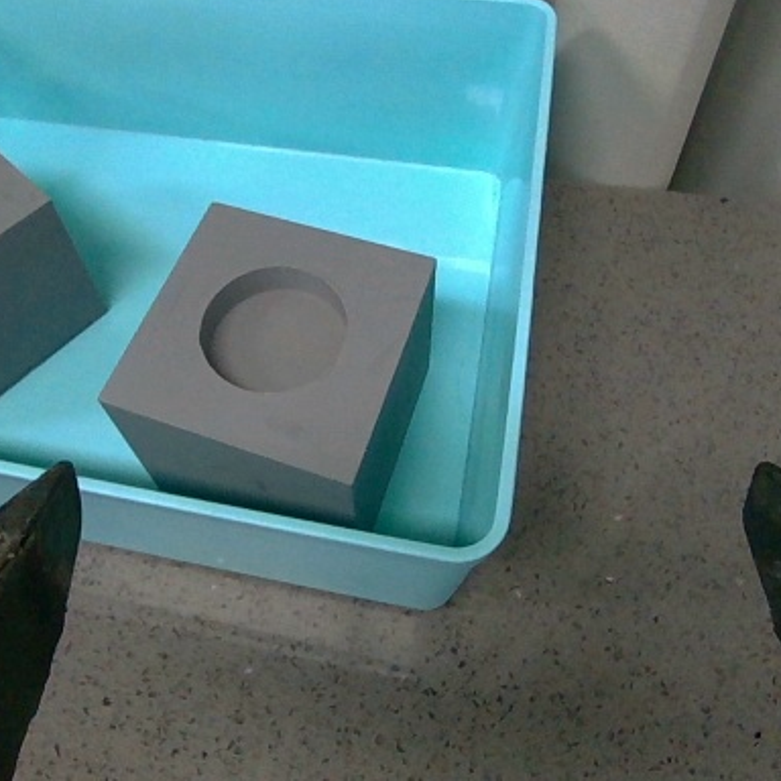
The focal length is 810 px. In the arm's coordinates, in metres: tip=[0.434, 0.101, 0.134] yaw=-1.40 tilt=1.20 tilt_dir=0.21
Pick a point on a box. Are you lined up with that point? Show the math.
Box: at (367, 110)
Where the gripper would land, going straight down: (411, 774)
Gap right in the picture ≈ -0.007 m
Gap up in the picture ≈ 0.281 m
Picture right, in the arm's axes = (cos(yaw), sin(yaw)) = (cos(-1.40), sin(-1.40)) = (0.170, -0.985)
Picture up, in the arm's axes = (-sin(yaw), cos(yaw)) = (0.985, 0.170)
Move = gap right × picture right + gap up × picture up = -0.007 × (0.170, -0.985) + 0.281 × (0.985, 0.170) = (0.276, 0.055) m
Goal = tip + move = (0.434, 0.101) + (0.276, 0.055) = (0.710, 0.156) m
Distance to move = √(0.276² + 0.055²) = 0.281 m
Lined up (within 0.02 m)? 0.281 ≥ 0.02, so no
